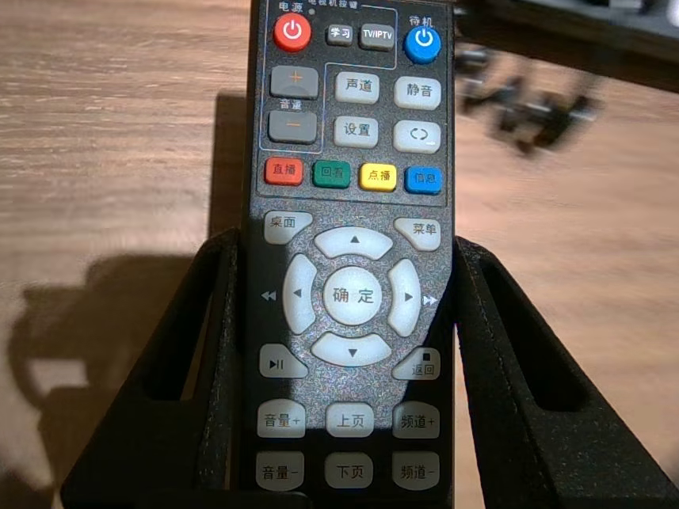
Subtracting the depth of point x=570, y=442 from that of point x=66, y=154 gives 11.8 cm.
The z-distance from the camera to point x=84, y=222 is 17.7 cm.
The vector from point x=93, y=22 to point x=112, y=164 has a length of 5.4 cm.
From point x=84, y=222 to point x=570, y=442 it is 16.8 cm.
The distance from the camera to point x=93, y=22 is 18.6 cm.
